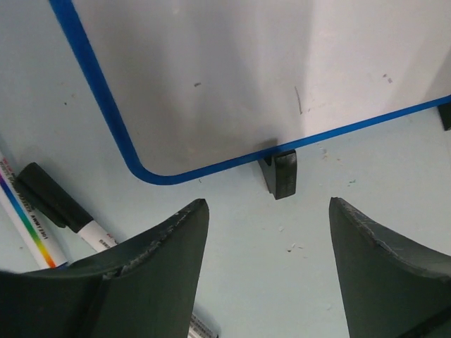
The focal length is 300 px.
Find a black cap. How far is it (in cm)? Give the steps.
Pixel: (43, 193)
Endpoints: (21, 171), (80, 229)
Span in the image = sqrt((80 - 21)^2 + (229 - 171)^2) = 83 px
Actual span ≈ 4.0 cm
Depth = focal length * actual span / span in the image = 300 * 4.0 / 83 = 14.5 cm
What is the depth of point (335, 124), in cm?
17.8
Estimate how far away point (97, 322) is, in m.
0.06
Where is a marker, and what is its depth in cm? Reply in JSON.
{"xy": [41, 243], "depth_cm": 15.2}
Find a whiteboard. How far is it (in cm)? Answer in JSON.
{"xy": [230, 80], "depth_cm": 13.1}
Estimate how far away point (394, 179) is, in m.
0.22
